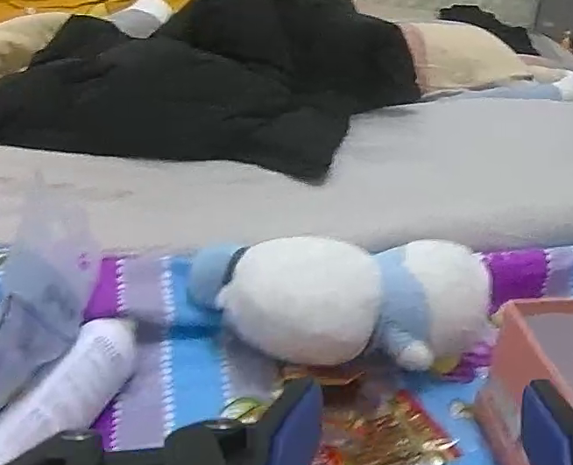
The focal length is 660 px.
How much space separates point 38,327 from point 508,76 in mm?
1095

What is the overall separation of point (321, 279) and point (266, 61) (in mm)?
502

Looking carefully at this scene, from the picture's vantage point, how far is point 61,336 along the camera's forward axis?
48.2cm

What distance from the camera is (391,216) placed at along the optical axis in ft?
2.367

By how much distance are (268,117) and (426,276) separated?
39.0cm

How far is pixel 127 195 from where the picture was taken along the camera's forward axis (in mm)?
712

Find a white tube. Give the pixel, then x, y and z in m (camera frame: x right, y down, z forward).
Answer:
(60, 397), at (-0.171, 0.118, 0.456)

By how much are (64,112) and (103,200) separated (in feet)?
0.488

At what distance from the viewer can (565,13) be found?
207.6 cm

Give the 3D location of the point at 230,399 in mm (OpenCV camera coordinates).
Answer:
(-49, 136, 531)

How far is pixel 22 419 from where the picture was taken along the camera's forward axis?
0.424 m

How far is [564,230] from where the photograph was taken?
29.06 inches

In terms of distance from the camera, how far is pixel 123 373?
0.520m

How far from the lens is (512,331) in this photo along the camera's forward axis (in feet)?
1.512

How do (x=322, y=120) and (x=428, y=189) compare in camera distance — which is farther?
(x=322, y=120)

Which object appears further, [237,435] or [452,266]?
[452,266]

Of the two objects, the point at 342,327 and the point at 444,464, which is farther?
the point at 342,327

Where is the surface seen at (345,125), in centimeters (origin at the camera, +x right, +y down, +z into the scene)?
(8.3, -15.5, 94.2)

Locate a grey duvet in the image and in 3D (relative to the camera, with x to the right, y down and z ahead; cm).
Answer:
(267,181), at (-2.3, -6.0, 78.5)

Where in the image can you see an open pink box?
(507, 437)
